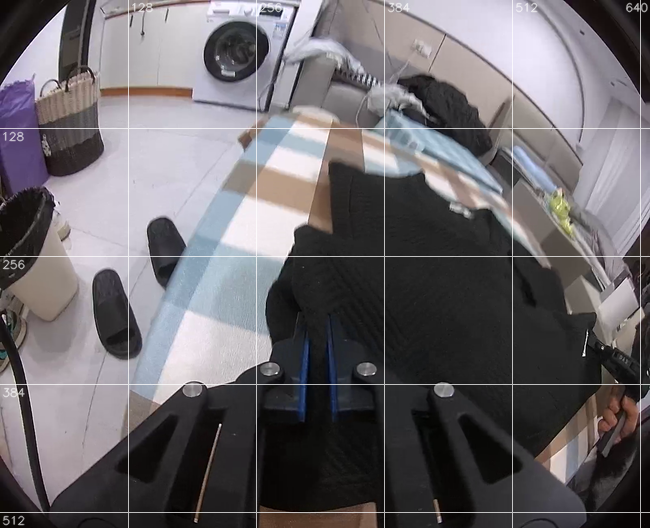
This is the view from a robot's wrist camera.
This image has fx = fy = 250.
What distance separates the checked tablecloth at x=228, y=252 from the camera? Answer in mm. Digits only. 224
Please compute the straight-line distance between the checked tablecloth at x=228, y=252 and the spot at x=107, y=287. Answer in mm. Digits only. 719
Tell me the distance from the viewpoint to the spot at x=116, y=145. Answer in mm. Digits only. 1146
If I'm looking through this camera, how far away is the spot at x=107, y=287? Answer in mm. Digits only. 597
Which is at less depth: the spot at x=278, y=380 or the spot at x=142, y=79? spot at x=278, y=380
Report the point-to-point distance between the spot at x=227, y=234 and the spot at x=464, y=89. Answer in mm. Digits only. 3118
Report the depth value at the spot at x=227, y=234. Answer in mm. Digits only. 238
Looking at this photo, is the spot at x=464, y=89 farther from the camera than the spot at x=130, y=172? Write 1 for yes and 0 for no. 1
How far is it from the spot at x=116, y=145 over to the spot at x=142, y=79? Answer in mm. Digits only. 1363
